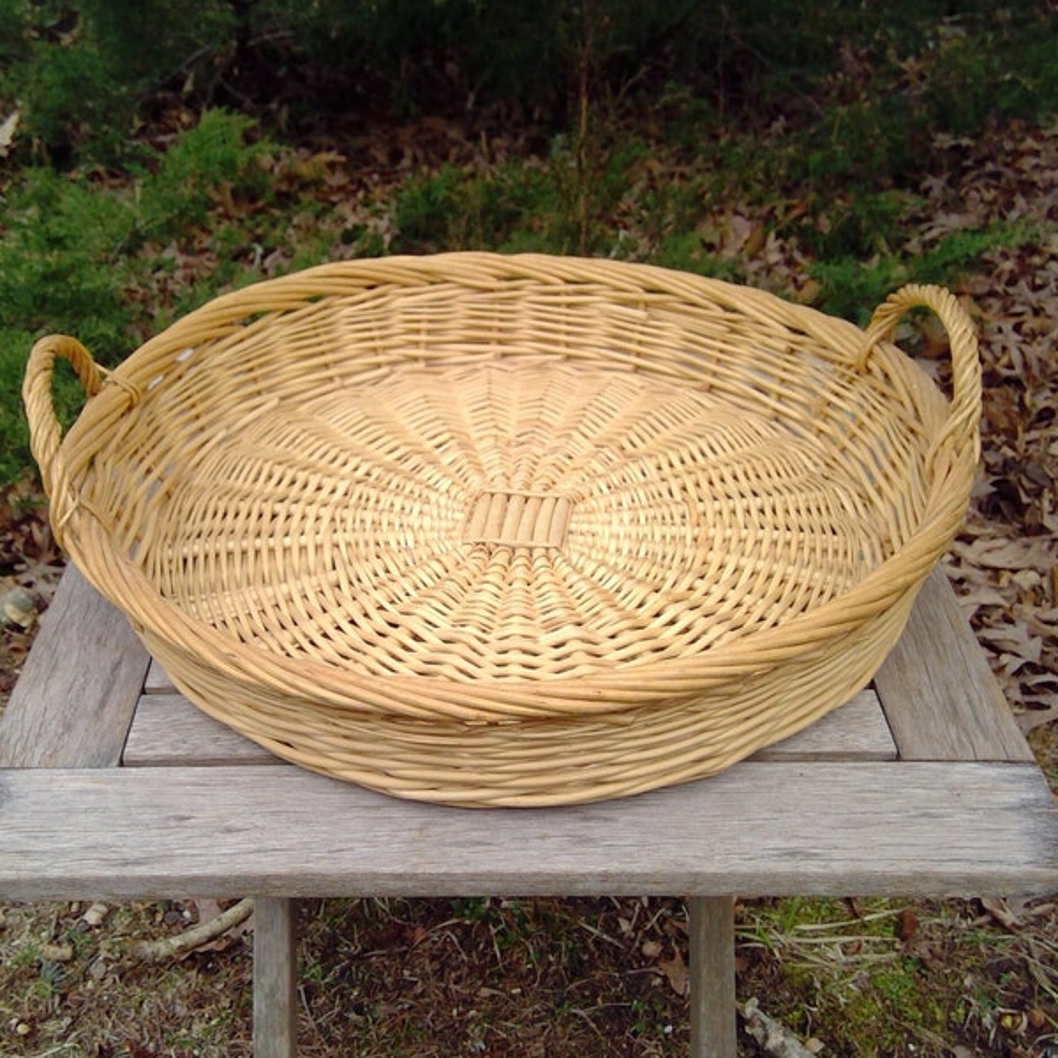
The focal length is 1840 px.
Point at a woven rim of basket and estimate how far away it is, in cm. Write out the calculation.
Position in the image: (512, 692)
Edges: (60, 508), (963, 508)
Span in the image = 963 - 60 = 903 px
True span ≈ 39.4 cm
Distance from the camera = focal length · true span / span in the image = 1840 · 39.4 / 903 = 80.3 cm
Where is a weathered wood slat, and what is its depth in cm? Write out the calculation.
Position in the image: (223, 745)
Edges: (127, 739), (889, 734)
Span in the image = √((889 - 127)² + (739 - 734)²) = 762 px
True span ≈ 35.2 cm
Distance from the camera = focal length · true span / span in the image = 1840 · 35.2 / 762 = 85.0 cm
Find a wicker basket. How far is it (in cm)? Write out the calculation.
Position in the image: (512, 515)
Edges: (53, 515), (963, 508)
Span in the image = √((963 - 53)² + (515 - 508)²) = 910 px
True span ≈ 47.3 cm
Distance from the camera = focal length · true span / span in the image = 1840 · 47.3 / 910 = 95.6 cm
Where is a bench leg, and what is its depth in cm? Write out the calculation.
Position in the image: (713, 976)
Edges: (711, 896), (715, 1057)
Span in the image = √((715 - 711)² + (1057 - 896)²) = 161 px
True span ≈ 8.2 cm
Distance from the camera = focal length · true span / span in the image = 1840 · 8.2 / 161 = 93.7 cm
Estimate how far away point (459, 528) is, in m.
0.970
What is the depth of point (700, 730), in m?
0.800
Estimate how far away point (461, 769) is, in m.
0.790
